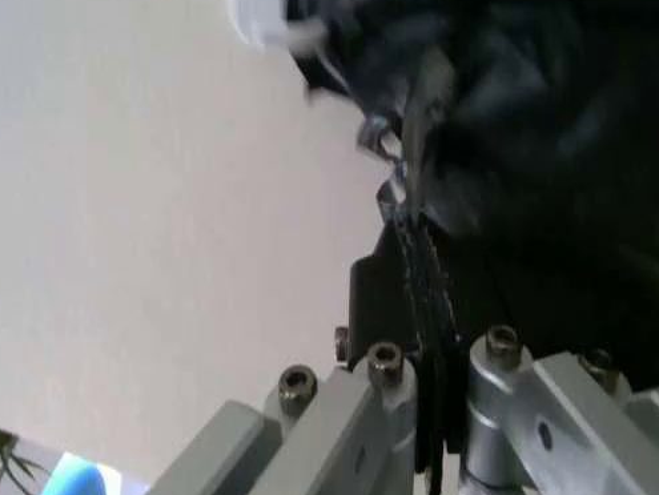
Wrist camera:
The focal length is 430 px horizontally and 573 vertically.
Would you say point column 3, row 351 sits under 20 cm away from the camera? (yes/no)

No.

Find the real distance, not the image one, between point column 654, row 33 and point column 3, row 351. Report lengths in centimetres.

55.9 cm.

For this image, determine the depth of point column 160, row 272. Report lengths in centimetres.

31.6 cm.

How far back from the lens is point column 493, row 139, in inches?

5.7 in.

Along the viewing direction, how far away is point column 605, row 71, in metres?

0.132 m.

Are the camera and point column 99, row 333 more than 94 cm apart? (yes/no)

No.

